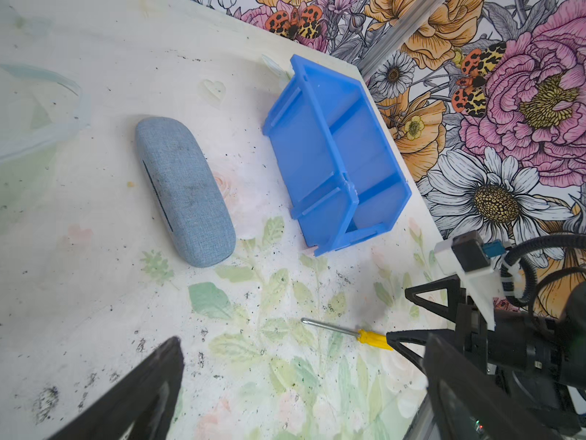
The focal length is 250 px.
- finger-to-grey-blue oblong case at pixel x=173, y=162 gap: 23 centimetres
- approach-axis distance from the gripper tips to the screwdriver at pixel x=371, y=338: 17 centimetres
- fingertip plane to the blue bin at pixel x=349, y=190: 20 centimetres
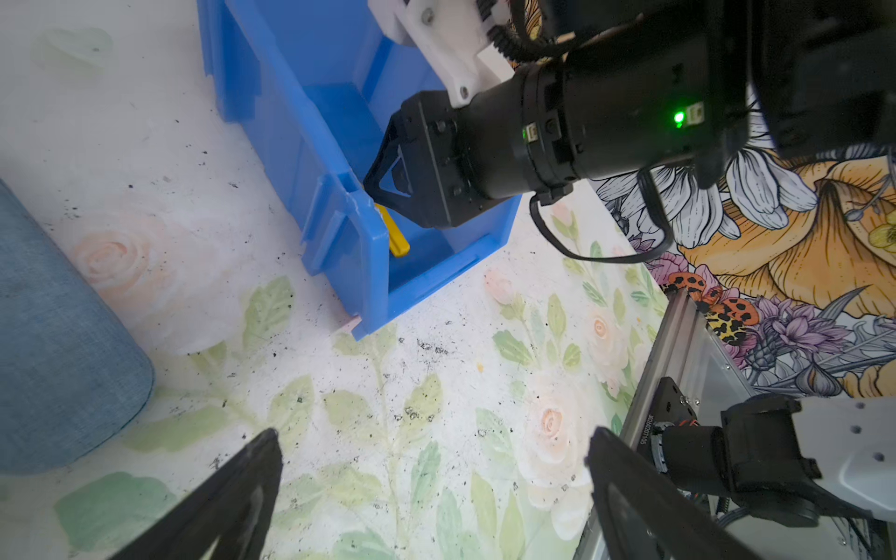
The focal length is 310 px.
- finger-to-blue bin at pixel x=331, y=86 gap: 34 centimetres
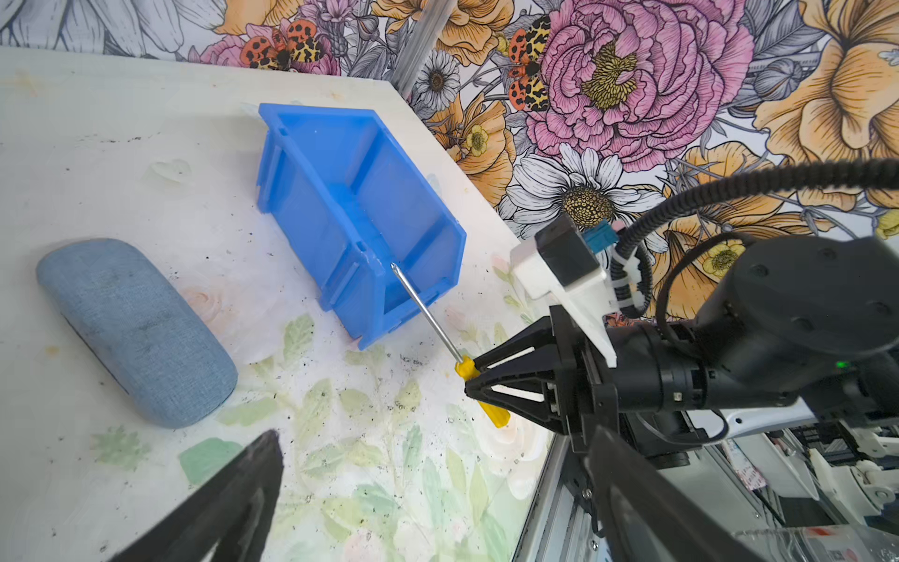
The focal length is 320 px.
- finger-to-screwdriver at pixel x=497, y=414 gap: 19 centimetres
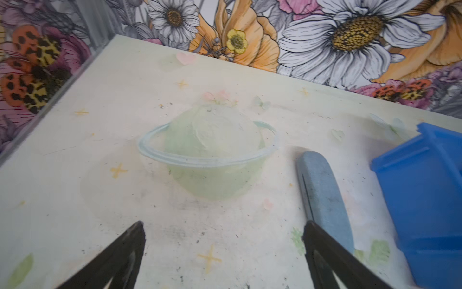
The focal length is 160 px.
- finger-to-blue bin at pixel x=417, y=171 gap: 38 centimetres
